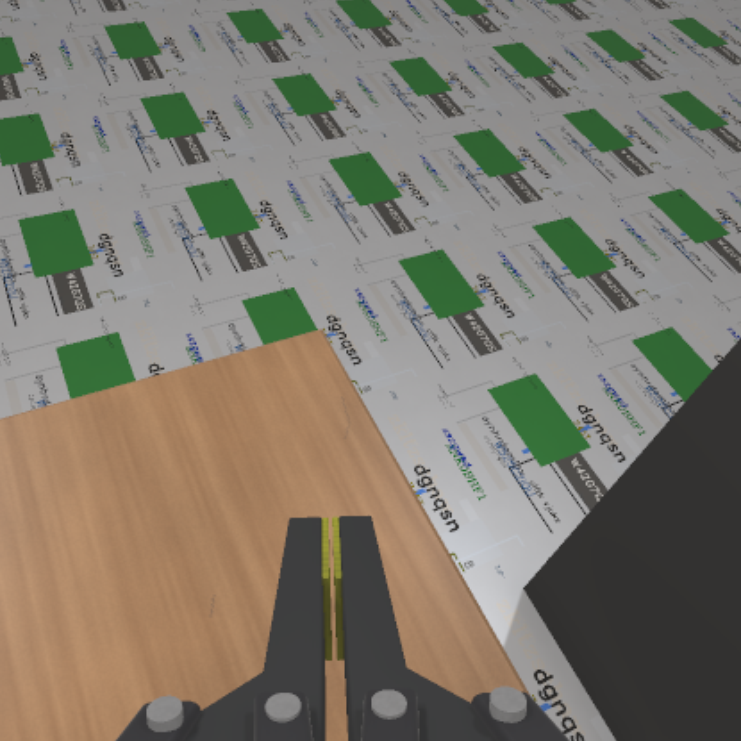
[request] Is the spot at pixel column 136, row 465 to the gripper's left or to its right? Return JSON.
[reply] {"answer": "left"}
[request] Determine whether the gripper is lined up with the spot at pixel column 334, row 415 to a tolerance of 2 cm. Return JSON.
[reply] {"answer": true}
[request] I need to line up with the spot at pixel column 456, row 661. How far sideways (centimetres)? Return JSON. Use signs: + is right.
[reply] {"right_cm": 3.5}
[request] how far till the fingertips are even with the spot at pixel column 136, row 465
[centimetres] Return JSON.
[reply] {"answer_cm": 7.6}
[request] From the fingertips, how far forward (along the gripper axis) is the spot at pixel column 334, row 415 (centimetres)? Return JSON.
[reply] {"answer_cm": 9.9}
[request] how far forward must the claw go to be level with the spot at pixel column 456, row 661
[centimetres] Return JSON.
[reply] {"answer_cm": 3.9}
